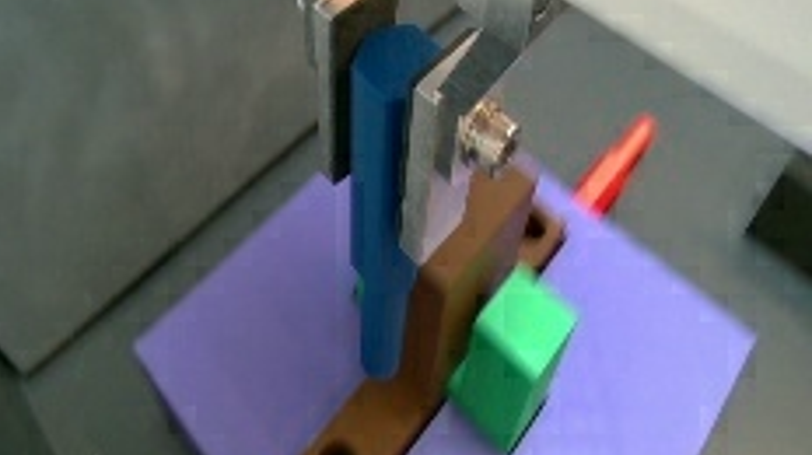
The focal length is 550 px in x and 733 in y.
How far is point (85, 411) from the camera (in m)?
0.329
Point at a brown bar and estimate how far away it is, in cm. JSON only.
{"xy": [446, 320], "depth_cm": 21.6}
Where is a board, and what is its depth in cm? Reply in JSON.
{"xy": [232, 372], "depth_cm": 27.7}
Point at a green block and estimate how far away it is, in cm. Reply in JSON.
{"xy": [509, 365], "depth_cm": 22.1}
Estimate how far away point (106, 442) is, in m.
0.319
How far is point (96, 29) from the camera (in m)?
0.345
